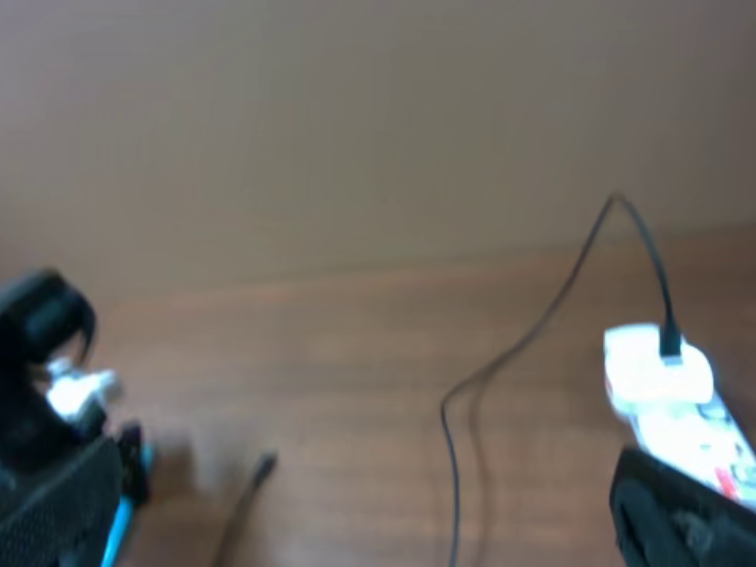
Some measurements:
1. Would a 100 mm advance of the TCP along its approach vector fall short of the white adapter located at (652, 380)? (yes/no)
Yes
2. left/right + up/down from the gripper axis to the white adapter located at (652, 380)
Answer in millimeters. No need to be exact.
It's 208 mm right and 149 mm down in the gripper's frame.
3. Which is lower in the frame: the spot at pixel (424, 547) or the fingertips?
The spot at pixel (424, 547) is lower in the frame.
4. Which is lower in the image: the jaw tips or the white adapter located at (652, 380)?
The jaw tips are lower in the image.
